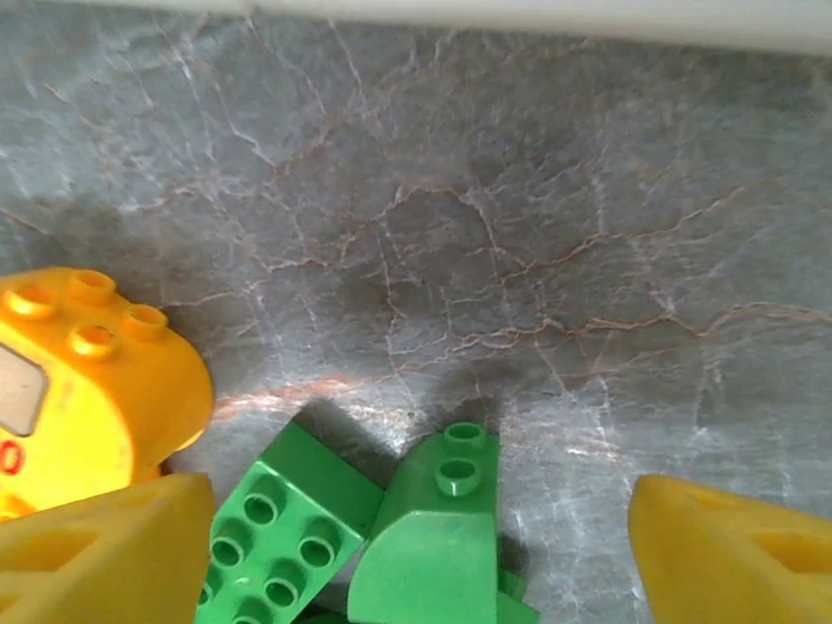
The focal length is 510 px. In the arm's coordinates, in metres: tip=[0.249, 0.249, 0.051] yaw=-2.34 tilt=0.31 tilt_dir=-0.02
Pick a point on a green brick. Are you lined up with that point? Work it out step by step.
Green brick: at (302, 510)
Where the gripper would land: (432, 474)
Gap right in the picture ≈ -0.031 m
Gap up in the picture ≈ -0.016 m
Picture right, in the arm's axes = (cos(yaw), sin(yaw)) = (cos(-2.34), sin(-2.34)) = (-0.696, -0.718)
Picture up, in the arm's axes = (-sin(yaw), cos(yaw)) = (0.718, -0.696)
Move = gap right · picture right + gap up · picture up = -0.031 · (-0.696, -0.718) + (-0.016) · (0.718, -0.696) = (0.010, 0.033) m
Target = tip + move = (0.249, 0.249) + (0.010, 0.033) = (0.259, 0.282) m
Length of the move = √(0.010² + 0.033²) = 0.034 m
Lined up (within 0.02 m)? 0.034 ≥ 0.02, so no
